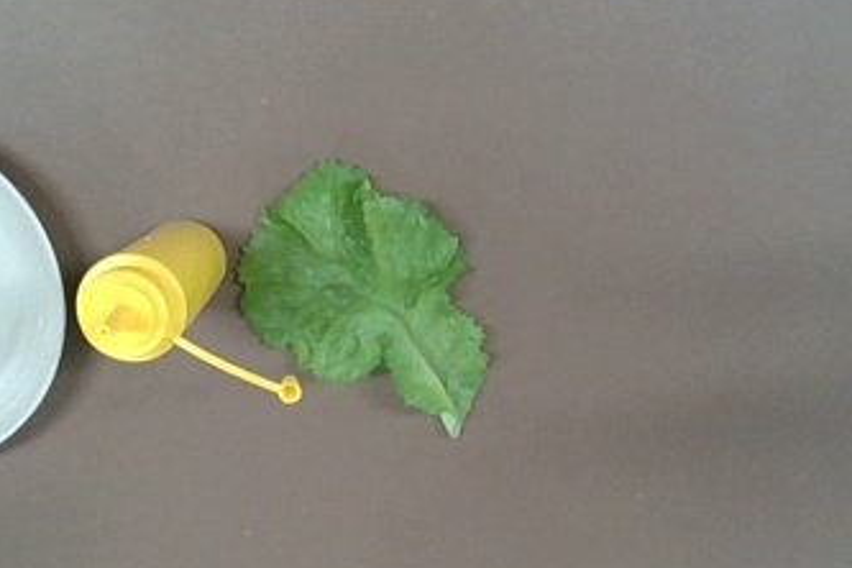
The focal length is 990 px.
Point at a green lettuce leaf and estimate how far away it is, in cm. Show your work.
Position in the image: (349, 267)
Opposite edges: (257, 229), (485, 351)
Apparent size = sqrt((485 - 257)**2 + (351 - 229)**2) = 259 px
True size ~ 14.4 cm
Depth = focal length * true size / apparent size = 990 * 14.4 / 259 = 55.0 cm
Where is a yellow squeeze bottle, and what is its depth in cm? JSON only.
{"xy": [144, 292], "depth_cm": 41.1}
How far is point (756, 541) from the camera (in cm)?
60.0
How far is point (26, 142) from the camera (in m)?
0.541
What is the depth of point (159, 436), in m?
0.584
